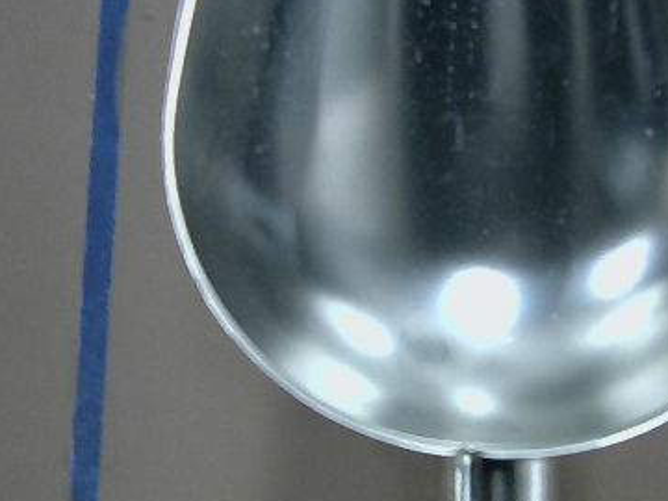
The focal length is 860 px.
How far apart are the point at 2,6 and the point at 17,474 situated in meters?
0.15

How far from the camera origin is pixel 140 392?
0.927ft

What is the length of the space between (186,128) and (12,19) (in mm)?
162

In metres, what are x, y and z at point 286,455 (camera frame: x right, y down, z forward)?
(-0.015, 0.065, 0.273)

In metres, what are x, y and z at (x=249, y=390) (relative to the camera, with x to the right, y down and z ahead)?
(-0.027, 0.045, 0.276)

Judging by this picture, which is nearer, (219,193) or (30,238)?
(219,193)

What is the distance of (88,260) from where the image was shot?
0.949 ft

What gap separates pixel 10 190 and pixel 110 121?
0.133 feet

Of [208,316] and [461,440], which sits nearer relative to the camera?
[461,440]

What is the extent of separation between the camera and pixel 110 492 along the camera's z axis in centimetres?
28.2

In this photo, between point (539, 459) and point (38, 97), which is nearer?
point (539, 459)

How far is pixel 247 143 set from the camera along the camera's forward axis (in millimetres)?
179

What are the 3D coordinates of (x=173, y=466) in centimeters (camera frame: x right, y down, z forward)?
(-5.1, 6.9, 27.9)

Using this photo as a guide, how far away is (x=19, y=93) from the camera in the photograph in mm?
298

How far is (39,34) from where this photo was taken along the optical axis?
0.30m

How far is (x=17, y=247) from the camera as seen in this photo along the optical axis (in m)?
0.29

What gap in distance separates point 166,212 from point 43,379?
68mm

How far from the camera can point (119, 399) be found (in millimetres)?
284

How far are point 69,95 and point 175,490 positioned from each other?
0.440 feet

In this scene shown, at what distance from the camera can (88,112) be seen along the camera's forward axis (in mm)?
294
